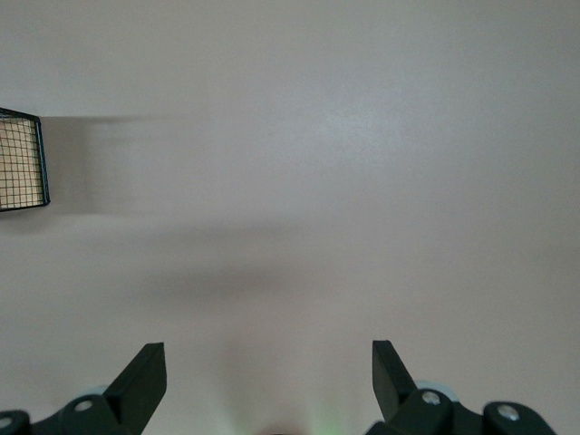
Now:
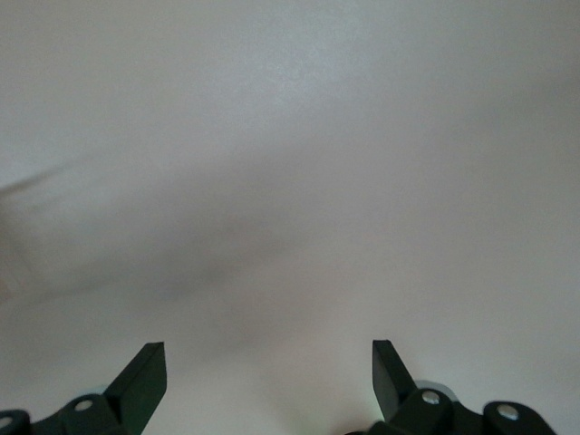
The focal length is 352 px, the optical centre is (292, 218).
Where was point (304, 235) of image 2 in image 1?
[306, 236]
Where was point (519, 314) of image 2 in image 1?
[465, 376]
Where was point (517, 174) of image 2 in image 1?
[493, 250]
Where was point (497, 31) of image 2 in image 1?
[505, 133]
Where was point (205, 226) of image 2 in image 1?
[232, 200]
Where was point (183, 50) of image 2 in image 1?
[269, 65]
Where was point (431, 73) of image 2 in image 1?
[446, 146]
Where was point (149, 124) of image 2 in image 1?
[223, 108]
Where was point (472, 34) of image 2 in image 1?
[485, 128]
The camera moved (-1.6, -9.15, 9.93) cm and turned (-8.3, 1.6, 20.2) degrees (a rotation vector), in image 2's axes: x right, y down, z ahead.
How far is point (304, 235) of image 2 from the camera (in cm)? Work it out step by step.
Same point in image 1: (306, 236)
Lens distortion: small
With the camera's turn undone = (306, 236) rotated by (8.3, -1.6, -20.2) degrees = (293, 182)
Disparity in y = 182 - 235 = -53 px
Pixels from centre = 182 - 218 = -36 px
Depth = (focal length * move down - pixels from centre * move ahead) / disparity = (352 * (-9.15) - (-36) * 9.93) / (-53) = (-3220.8 - (-357.48)) / (-53) = -2863.32 / (-53) = 54.0 cm
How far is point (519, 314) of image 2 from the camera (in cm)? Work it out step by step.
Same point in image 1: (465, 376)
Lens distortion: small
With the camera's turn undone = (465, 376) rotated by (8.3, -1.6, -20.2) degrees = (479, 255)
Disparity in y = 255 - 314 = -59 px
Pixels from centre = 255 - 218 = 37 px
Depth = (focal length * move down - pixels from centre * move ahead) / disparity = (352 * (-9.15) - 37 * 9.93) / (-59) = (-3220.8 - 367.41) / (-59) = -3588.21 / (-59) = 60.8 cm
